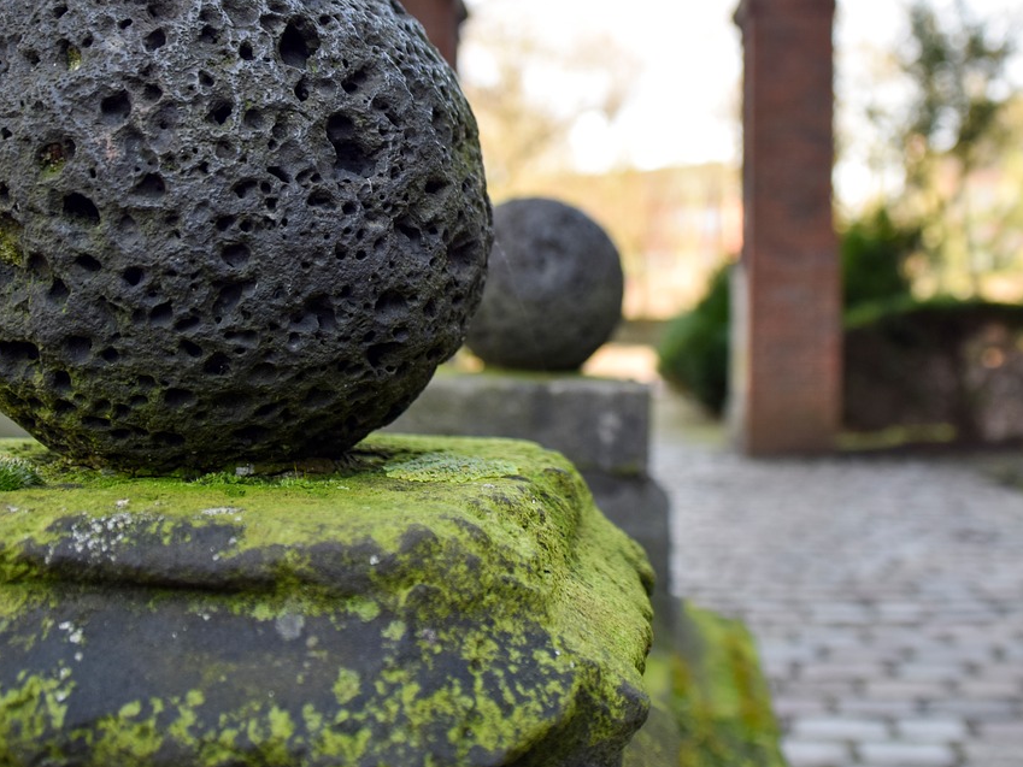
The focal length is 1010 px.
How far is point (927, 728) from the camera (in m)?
3.869
